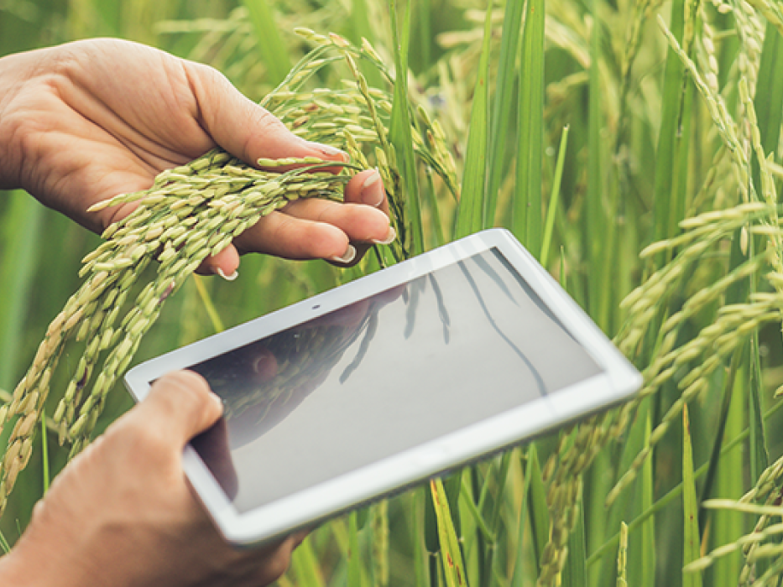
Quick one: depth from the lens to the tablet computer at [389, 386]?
44.3 cm.
